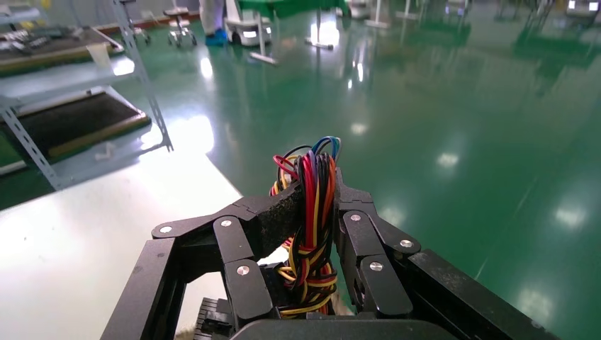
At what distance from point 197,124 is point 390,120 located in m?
1.509

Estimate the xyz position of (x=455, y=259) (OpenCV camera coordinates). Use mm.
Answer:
(684, 388, 1379)

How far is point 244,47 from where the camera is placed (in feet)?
13.064

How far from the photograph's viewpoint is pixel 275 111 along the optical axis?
254.9 centimetres

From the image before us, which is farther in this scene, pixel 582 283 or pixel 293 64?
pixel 293 64

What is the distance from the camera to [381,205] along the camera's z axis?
5.471ft

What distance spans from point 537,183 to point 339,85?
1742mm

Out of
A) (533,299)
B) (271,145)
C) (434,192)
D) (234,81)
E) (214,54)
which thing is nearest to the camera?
(533,299)

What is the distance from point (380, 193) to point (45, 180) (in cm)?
196.9

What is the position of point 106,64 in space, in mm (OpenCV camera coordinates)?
(-822, -455, 1283)

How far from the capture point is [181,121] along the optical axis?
2492mm

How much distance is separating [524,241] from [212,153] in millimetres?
1855

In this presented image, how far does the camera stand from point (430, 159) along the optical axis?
1.943 m

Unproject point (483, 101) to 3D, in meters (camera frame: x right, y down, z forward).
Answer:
(1.457, -0.578, 2.475)

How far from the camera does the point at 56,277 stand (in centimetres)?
60.1

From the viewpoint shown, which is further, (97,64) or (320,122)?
(320,122)

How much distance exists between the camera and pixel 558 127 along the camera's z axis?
212.9cm

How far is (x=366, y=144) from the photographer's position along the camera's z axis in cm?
212.1

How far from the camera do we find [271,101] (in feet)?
8.831

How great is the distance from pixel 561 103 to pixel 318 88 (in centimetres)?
193.7

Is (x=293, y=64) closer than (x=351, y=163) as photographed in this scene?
No

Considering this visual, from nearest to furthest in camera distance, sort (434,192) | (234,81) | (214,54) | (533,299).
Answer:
(533,299) < (434,192) < (234,81) < (214,54)

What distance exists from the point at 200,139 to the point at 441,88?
2066 mm
